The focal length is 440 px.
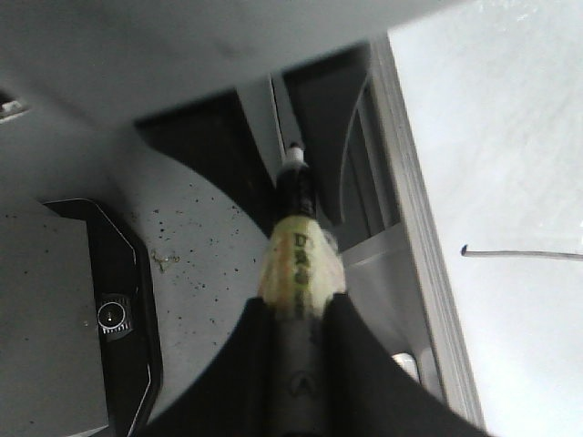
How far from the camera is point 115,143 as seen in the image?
1.086 meters

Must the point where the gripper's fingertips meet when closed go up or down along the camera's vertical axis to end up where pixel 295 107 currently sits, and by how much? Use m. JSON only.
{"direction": "up", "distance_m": 0.058}

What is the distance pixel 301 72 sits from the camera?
104mm

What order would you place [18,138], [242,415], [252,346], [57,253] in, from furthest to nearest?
[18,138] > [57,253] > [252,346] > [242,415]

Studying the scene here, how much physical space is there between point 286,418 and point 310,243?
2.07 inches

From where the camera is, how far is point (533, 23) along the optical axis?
0.254 m

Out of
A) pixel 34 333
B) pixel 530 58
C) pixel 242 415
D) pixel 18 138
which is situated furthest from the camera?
pixel 18 138

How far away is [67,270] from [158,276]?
297 mm

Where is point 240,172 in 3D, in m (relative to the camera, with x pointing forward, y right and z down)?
(0.130, -0.016, -0.011)

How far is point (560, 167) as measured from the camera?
0.792ft

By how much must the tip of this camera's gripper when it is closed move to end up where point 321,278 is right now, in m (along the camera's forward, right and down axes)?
(0.001, 0.006, -0.013)

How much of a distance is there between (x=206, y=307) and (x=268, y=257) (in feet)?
3.061

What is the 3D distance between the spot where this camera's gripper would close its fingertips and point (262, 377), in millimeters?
31

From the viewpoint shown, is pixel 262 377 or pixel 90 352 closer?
pixel 262 377

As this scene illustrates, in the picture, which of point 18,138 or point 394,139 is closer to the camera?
point 394,139

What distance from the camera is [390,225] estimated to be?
1.295 feet

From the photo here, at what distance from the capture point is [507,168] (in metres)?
0.257

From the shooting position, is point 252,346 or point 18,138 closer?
point 252,346

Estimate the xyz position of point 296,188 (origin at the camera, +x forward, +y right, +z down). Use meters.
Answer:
(0.151, 0.000, -0.007)

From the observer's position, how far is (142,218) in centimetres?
104.8

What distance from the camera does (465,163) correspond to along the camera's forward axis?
27.2cm

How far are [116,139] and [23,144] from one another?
20.0 centimetres

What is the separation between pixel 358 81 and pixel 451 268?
19.2cm

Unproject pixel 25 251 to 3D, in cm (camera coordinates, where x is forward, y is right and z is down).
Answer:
(62.6, -37.6, 5.9)

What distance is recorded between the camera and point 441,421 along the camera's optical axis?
2.52 inches

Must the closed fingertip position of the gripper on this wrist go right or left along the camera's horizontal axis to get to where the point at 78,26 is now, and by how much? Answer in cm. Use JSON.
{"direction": "left", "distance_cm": 1.6}

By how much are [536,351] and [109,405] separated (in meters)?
0.779
